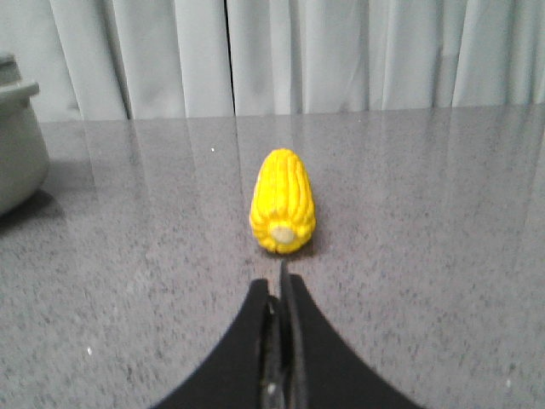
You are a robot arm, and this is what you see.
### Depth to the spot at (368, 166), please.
It's roughly 499 millimeters from the lens.

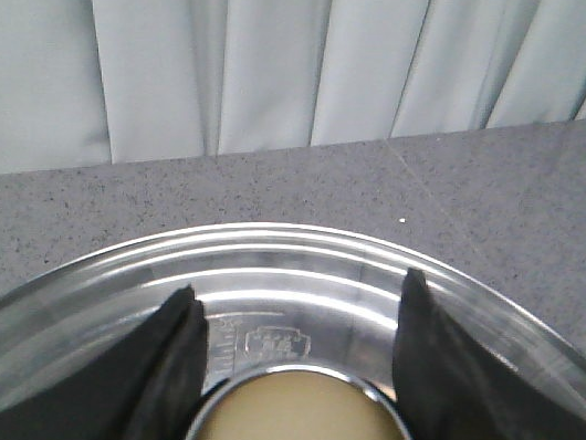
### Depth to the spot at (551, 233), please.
It's roughly 479 millimeters from the lens.

